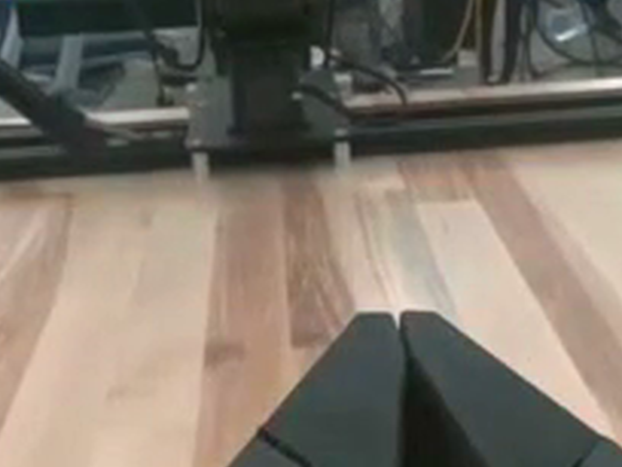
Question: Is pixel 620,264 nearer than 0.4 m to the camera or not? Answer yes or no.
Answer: No

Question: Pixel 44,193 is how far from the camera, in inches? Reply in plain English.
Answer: Pixel 44,193 appears at a camera distance of 29.1 in.

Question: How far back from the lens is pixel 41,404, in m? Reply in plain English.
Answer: Pixel 41,404 has a depth from the camera of 0.465 m.

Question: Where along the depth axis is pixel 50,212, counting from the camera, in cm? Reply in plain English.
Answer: The distance between the lens and pixel 50,212 is 70.2 cm.

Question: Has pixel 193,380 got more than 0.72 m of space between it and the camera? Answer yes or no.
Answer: No

